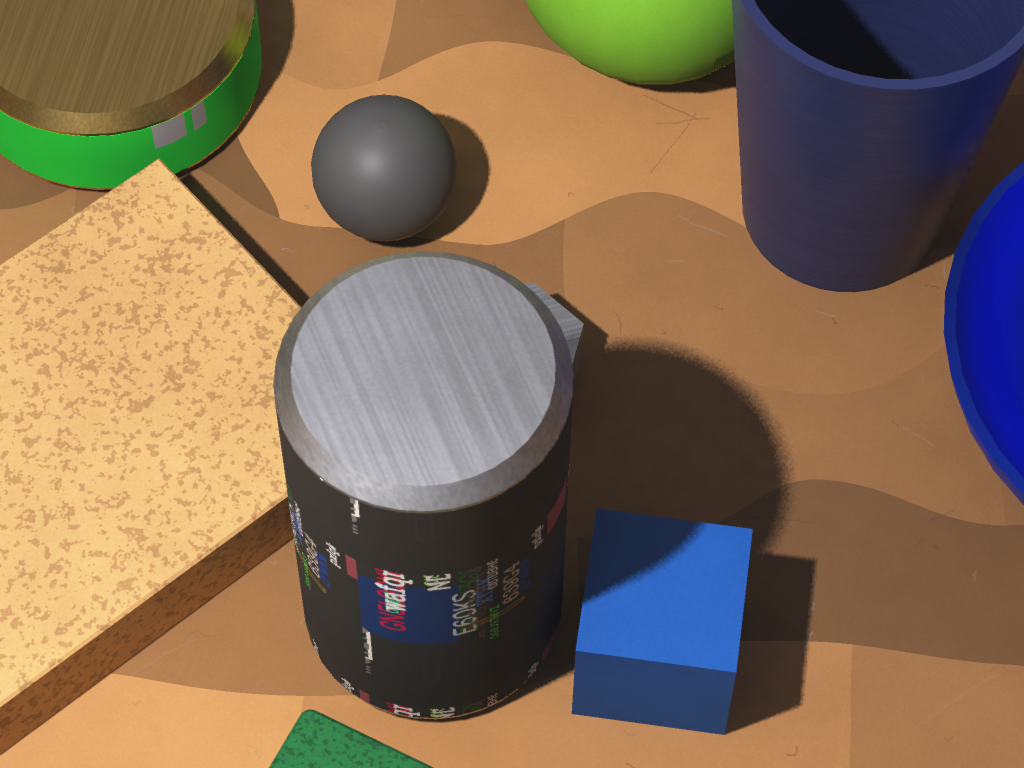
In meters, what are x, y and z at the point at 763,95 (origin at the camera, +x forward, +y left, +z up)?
(0.689, -0.063, 0.072)

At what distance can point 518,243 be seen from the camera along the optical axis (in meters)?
0.765

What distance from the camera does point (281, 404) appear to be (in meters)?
0.603

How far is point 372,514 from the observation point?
0.596 meters

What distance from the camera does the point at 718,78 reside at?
793 mm

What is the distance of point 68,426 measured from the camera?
70.7cm

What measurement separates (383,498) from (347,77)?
0.232 meters

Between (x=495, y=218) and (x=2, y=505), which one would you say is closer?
(x=2, y=505)

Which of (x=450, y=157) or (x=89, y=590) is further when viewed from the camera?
(x=450, y=157)

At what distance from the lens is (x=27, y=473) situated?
2.298 ft

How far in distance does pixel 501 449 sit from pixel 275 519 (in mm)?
125

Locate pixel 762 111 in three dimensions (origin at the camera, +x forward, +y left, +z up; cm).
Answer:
(69.6, -6.3, 6.9)

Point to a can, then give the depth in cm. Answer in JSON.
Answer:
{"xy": [427, 479], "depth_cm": 59.0}

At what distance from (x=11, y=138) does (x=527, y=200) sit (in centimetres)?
14.3

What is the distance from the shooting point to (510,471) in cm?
59.4

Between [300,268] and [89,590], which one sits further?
[300,268]

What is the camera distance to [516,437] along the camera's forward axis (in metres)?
0.596

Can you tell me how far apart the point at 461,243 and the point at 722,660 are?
16.1 cm
